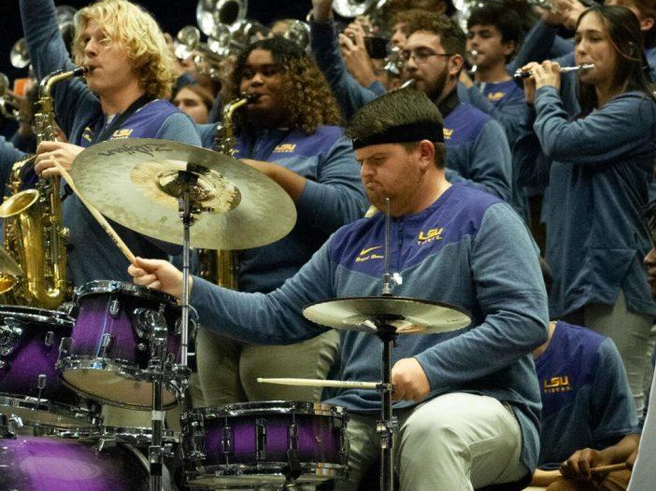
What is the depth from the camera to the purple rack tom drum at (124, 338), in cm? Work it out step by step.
Edges: (59, 368), (188, 369)
Actual size parallel to the image plane ≈ 29.9 cm
Apparent size = sqrt((188 - 59)^2 + (369 - 368)^2) = 129 px
Focal length ≈ 3020 px
Depth = focal length * actual size / apparent size = 3020 * 29.9 / 129 = 700.0 cm
